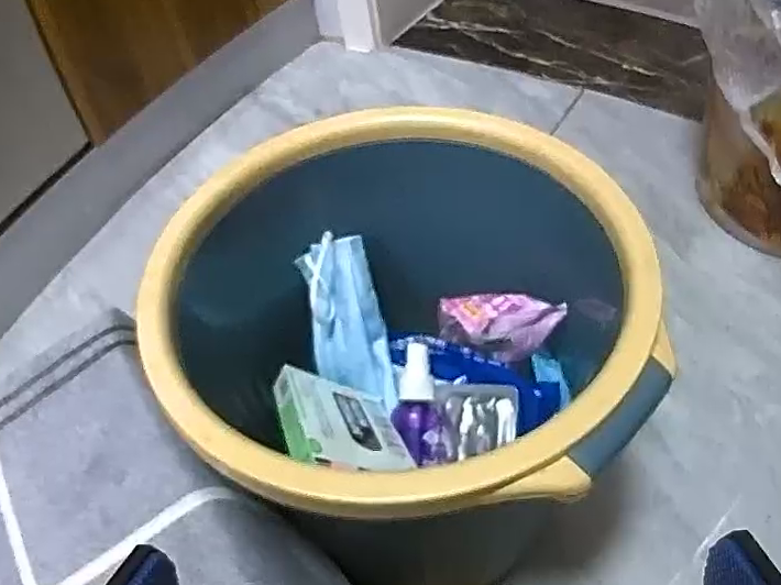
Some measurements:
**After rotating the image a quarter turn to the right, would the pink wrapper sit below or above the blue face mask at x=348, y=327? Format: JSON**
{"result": "below"}

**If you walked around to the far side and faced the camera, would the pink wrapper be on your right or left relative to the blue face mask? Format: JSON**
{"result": "left"}

